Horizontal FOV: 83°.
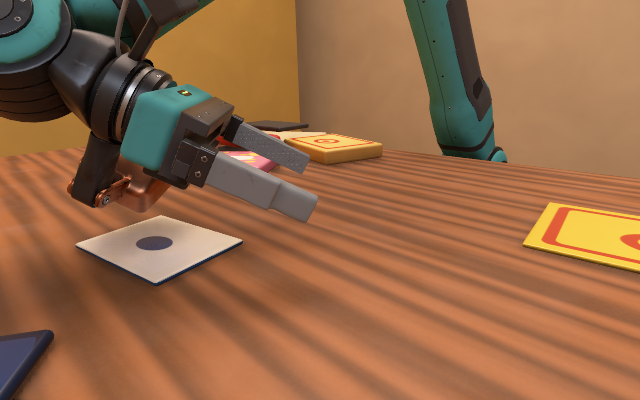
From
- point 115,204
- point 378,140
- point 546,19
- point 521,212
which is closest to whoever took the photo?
point 521,212

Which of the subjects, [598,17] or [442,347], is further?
[598,17]

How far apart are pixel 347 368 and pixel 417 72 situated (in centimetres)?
255.8

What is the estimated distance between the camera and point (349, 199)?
45.8cm

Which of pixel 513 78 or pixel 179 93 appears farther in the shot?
pixel 513 78

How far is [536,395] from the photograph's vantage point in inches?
6.71

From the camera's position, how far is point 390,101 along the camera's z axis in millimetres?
2664

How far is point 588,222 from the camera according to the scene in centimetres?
35.8

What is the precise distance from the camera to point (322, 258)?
1.008 ft

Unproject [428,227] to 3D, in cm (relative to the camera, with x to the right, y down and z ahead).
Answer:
(10.9, 2.8, 36.6)

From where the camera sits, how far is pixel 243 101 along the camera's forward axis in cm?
248.8

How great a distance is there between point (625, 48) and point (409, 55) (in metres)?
1.158

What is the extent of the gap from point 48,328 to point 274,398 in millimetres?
158

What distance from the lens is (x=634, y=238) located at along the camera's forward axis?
12.62 inches

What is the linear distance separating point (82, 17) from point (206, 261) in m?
0.201

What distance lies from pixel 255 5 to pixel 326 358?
2.646 metres

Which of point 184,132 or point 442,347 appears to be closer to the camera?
point 442,347

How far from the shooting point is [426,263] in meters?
0.295

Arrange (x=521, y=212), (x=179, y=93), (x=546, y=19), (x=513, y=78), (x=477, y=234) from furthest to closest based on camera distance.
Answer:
(x=513, y=78), (x=546, y=19), (x=521, y=212), (x=477, y=234), (x=179, y=93)

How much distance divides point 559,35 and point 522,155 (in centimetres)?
65.2

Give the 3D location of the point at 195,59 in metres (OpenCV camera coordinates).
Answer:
(-0.747, -0.843, 2.182)

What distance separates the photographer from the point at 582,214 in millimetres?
379

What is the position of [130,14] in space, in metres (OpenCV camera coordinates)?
(-0.142, -0.139, 0.272)
